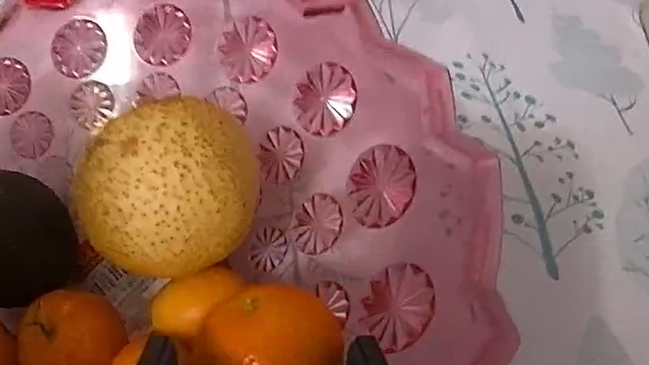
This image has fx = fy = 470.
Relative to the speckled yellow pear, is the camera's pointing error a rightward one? yes
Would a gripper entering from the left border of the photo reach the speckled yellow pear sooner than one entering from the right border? yes
